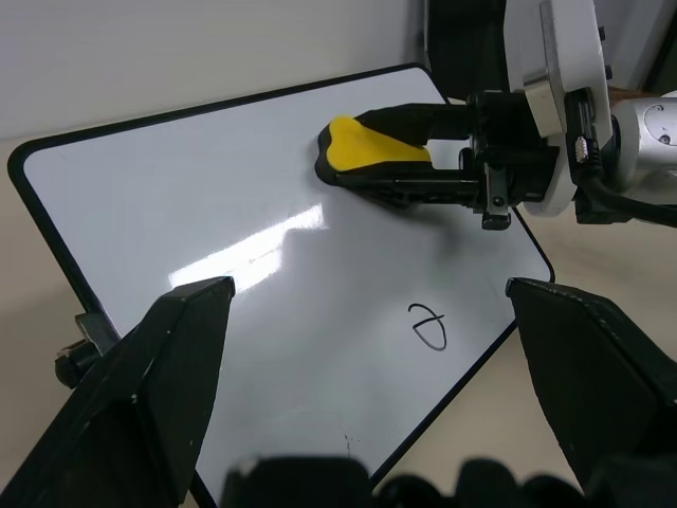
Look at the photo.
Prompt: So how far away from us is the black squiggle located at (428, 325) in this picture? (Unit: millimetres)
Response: about 236 mm

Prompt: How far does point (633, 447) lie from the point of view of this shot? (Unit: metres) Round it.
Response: about 0.06 m

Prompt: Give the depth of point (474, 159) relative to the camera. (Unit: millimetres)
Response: about 214 mm

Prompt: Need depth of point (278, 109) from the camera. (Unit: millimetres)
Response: about 238 mm

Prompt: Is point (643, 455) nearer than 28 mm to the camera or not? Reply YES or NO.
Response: NO

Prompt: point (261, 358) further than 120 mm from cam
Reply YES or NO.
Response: YES

